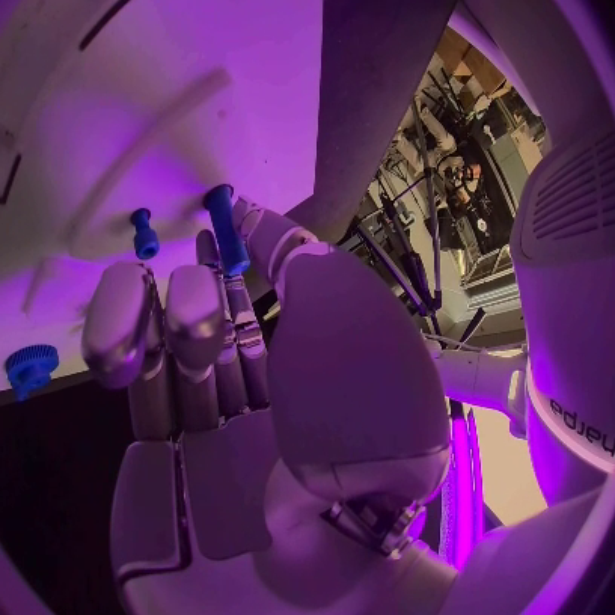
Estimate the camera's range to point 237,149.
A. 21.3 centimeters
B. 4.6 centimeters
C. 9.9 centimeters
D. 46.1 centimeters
C. 9.9 centimeters
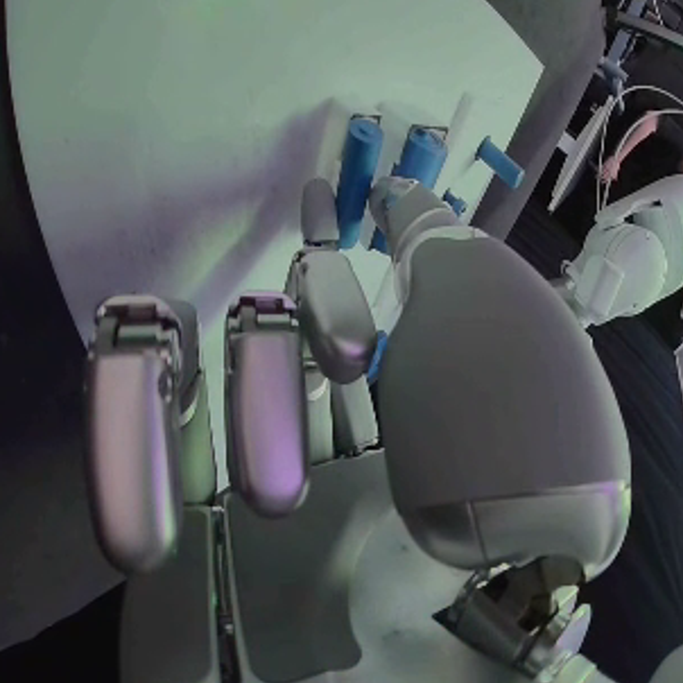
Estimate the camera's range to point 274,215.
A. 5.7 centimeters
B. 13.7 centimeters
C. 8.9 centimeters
B. 13.7 centimeters
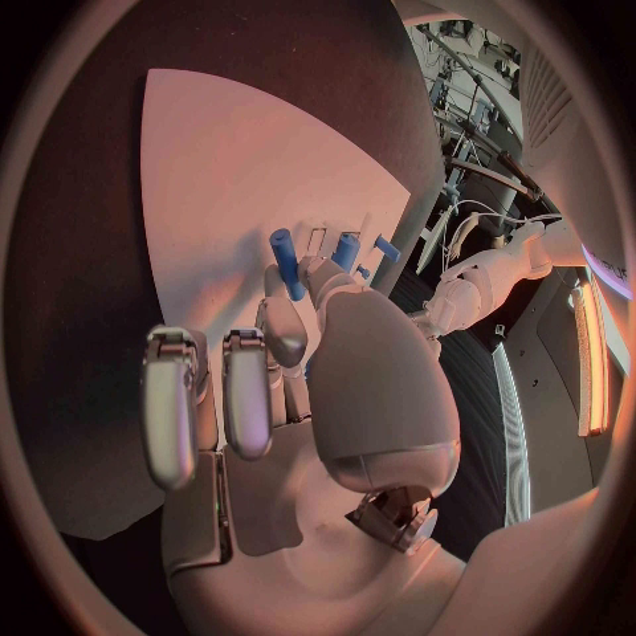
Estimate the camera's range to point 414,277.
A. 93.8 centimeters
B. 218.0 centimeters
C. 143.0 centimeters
B. 218.0 centimeters
